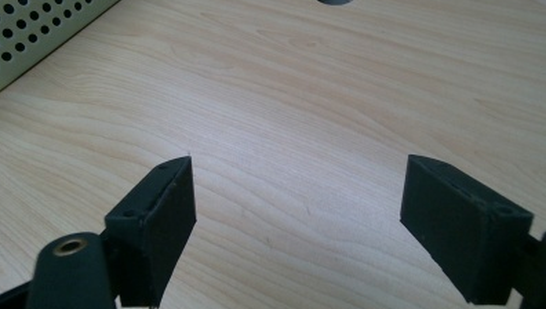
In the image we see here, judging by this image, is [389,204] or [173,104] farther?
[173,104]

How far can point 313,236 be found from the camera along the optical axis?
0.200 meters

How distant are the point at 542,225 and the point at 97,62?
0.399m

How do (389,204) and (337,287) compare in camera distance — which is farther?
(389,204)

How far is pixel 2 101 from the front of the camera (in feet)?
0.911

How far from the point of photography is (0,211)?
0.712 ft

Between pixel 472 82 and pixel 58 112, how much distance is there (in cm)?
37.6

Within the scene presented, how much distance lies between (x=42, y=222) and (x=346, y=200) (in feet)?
0.719

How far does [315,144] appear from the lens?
0.786 ft

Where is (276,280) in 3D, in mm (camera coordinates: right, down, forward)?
(2, 79, 186)

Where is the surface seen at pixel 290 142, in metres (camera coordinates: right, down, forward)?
(0.014, -0.009, 0.241)

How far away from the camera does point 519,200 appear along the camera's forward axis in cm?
20.9

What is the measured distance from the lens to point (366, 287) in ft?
0.599

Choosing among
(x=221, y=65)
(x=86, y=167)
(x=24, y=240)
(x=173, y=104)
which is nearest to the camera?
(x=24, y=240)

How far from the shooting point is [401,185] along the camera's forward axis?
218 mm

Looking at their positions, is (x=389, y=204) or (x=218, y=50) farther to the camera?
(x=218, y=50)

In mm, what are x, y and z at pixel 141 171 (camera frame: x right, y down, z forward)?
(-103, 13, 231)

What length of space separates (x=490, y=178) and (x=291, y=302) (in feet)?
0.552

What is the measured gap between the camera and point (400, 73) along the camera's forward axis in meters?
0.278

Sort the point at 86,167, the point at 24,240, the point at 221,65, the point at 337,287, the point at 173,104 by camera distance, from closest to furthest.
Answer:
the point at 337,287 → the point at 24,240 → the point at 86,167 → the point at 173,104 → the point at 221,65

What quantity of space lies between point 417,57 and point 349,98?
0.290 feet

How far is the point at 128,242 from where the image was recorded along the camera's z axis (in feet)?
0.211

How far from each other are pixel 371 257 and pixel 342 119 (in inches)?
4.44
